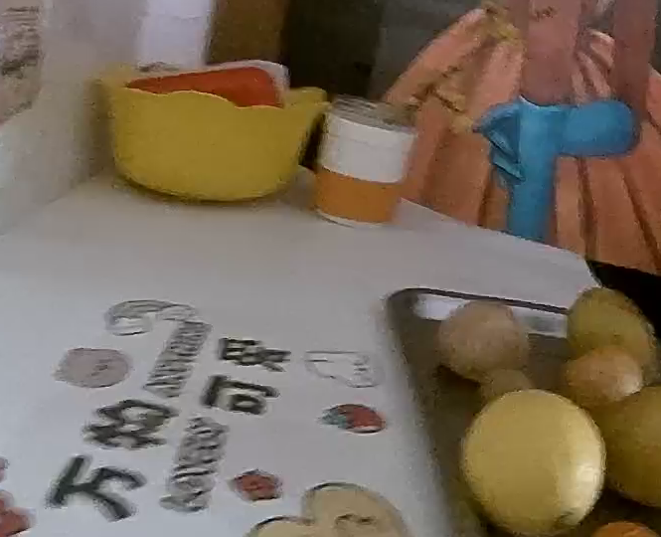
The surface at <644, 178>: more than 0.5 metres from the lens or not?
Yep
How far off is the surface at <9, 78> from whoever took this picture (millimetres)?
444 millimetres.
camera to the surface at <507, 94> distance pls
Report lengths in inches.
Approximately 40.2 inches.
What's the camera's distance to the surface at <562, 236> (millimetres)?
About 1103 millimetres from the camera.
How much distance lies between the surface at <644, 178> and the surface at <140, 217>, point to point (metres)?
Around 0.825 metres.
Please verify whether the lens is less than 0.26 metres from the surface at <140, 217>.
Nope
